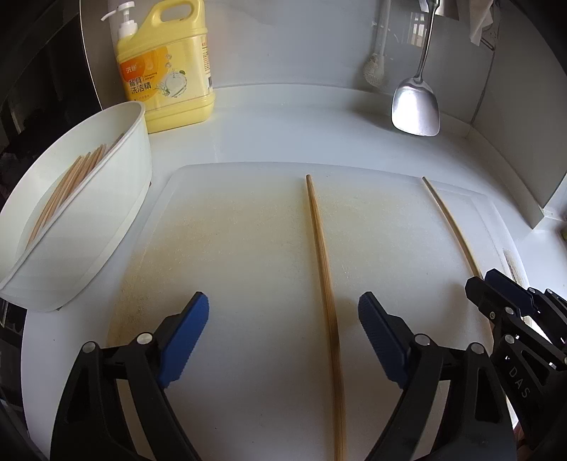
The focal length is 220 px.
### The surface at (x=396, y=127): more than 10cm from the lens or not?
yes

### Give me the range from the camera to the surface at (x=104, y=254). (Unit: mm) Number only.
133

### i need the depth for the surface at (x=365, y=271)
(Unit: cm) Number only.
13.4

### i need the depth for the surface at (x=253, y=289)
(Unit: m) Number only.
0.127

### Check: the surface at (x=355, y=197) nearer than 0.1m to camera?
no

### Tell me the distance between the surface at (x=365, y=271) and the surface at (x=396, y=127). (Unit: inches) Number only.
10.8

